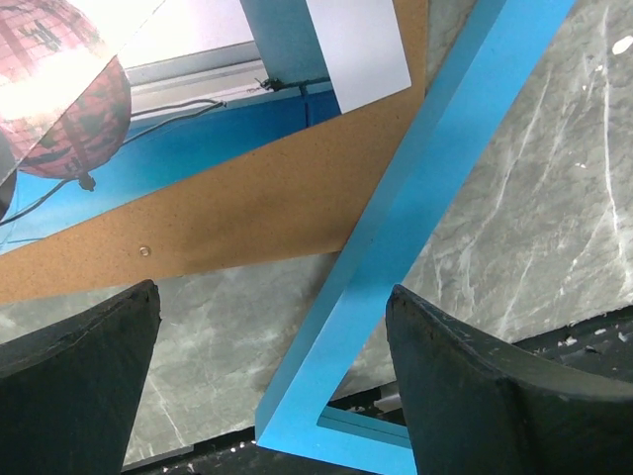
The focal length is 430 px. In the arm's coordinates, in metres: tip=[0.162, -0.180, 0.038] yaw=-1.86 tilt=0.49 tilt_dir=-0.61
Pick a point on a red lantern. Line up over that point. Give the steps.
Red lantern: pixel (18, 47)
Where the gripper would land: (263, 254)
Offset right in the picture: about -0.075 m
Offset up in the picture: about 0.078 m
Picture right, in the arm's axes = (cos(yaw), sin(yaw)) = (cos(-1.86), sin(-1.86)) = (-0.285, -0.958)
Picture up, in the arm's axes = (-sin(yaw), cos(yaw)) = (0.958, -0.285)
Move = offset right * picture right + offset up * picture up = -0.075 * (-0.285, -0.958) + 0.078 * (0.958, -0.285) = (0.096, 0.050) m
Goal = tip + move = (0.162, -0.180) + (0.096, 0.050) = (0.258, -0.130) m
Length of the move = sqrt(0.096^2 + 0.050^2) = 0.108 m
Lined up before moving (within 0.02 m)? 0.108 >= 0.02, so no
